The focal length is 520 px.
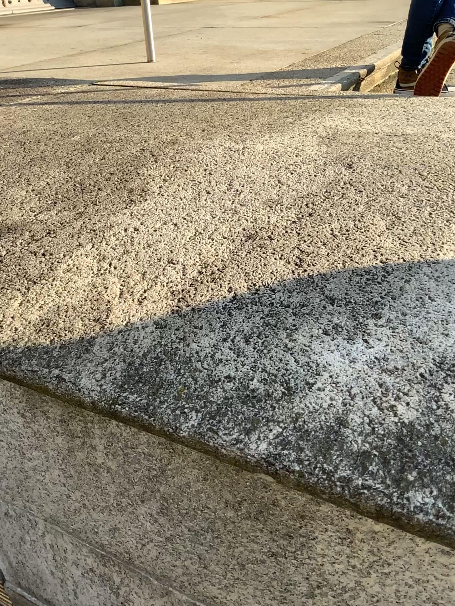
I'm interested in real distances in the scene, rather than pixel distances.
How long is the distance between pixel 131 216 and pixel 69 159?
1.21 feet

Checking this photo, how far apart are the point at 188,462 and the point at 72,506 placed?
1.25 feet

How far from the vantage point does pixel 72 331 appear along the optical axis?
1.95 feet

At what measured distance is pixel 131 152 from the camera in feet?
3.72

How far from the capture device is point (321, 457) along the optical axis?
17.0 inches

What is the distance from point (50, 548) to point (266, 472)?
2.82 ft

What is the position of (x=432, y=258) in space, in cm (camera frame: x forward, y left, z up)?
(67, -26, 6)

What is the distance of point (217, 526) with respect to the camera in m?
0.75

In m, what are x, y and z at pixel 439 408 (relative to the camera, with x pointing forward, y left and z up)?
(0.46, -0.18, -0.09)

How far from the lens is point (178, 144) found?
116 cm

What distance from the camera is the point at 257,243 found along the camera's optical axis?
2.42 ft

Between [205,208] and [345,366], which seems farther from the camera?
[205,208]

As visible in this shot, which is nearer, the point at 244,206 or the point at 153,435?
the point at 153,435

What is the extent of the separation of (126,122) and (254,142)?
41cm

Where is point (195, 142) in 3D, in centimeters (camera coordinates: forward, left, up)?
(117, 7, 36)

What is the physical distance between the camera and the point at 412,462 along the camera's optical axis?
16.4 inches

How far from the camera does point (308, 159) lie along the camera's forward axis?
1.02 m

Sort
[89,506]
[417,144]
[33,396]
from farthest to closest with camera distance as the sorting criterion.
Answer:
[417,144] → [89,506] → [33,396]

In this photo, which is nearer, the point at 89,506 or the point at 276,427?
the point at 276,427

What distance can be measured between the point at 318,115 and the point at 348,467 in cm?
113

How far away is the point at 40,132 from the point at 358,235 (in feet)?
3.09

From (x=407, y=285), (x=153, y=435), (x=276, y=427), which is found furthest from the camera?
(x=407, y=285)

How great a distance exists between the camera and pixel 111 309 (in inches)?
24.6
